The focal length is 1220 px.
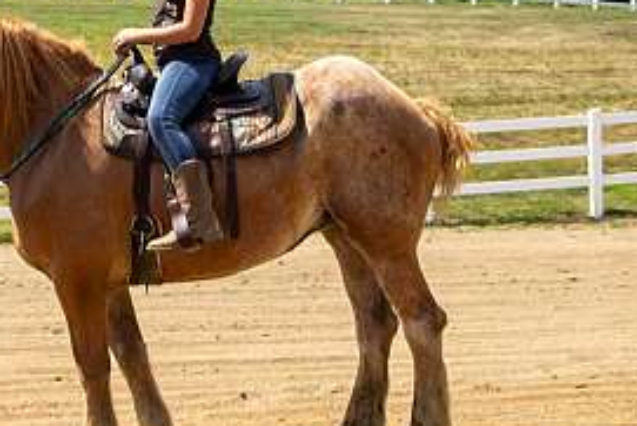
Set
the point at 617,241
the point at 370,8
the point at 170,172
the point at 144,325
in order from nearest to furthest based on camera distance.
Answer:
the point at 170,172 < the point at 144,325 < the point at 617,241 < the point at 370,8

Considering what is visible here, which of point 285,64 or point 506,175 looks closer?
point 506,175

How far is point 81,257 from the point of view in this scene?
650 cm

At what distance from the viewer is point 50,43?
6.98m

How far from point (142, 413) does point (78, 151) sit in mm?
1517

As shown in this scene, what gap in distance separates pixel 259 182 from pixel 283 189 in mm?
142

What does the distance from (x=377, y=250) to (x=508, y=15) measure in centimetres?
3407

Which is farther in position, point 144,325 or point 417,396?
point 144,325

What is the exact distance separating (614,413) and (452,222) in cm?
1082

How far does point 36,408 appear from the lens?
8.01 m

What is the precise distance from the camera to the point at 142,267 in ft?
21.9

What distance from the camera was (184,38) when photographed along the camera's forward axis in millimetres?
6456

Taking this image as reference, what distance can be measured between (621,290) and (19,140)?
7.64m

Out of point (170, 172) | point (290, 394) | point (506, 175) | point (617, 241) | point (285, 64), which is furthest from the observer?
point (285, 64)

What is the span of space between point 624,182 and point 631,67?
11767 millimetres

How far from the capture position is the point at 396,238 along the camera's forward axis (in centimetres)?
685

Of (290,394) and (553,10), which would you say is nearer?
(290,394)

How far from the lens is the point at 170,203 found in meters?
6.53

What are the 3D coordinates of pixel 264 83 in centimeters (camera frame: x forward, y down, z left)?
(696, -74, 31)

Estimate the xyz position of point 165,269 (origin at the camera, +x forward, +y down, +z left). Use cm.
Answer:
(671, 31, 84)

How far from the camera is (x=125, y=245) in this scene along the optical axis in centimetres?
662

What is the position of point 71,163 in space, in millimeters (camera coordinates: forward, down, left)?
(6606, -271, 1351)

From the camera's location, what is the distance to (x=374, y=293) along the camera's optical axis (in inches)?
285
